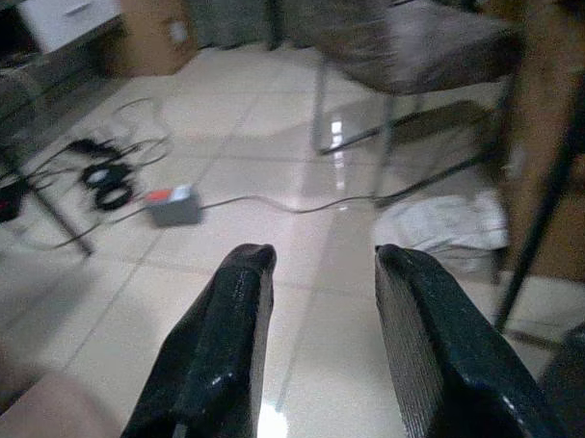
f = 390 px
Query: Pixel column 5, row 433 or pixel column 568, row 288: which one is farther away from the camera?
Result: pixel column 568, row 288
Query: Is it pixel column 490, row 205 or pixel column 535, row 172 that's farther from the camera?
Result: pixel column 490, row 205
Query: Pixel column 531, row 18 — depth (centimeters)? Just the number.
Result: 88.4
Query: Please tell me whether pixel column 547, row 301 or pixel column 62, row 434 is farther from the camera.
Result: pixel column 547, row 301
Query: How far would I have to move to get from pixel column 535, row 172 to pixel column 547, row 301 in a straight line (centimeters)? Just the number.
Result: 29.2
